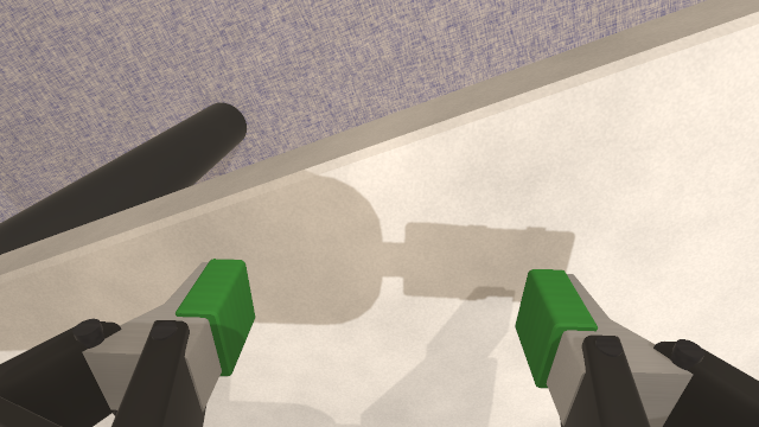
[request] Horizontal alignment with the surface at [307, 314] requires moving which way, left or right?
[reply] Left
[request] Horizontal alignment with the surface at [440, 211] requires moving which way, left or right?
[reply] Right
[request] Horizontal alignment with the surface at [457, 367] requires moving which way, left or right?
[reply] Right
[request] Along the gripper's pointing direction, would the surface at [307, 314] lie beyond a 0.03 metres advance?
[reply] No
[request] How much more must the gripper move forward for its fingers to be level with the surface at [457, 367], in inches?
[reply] 0.4 inches
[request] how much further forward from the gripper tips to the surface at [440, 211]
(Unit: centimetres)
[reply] 1.3 centimetres
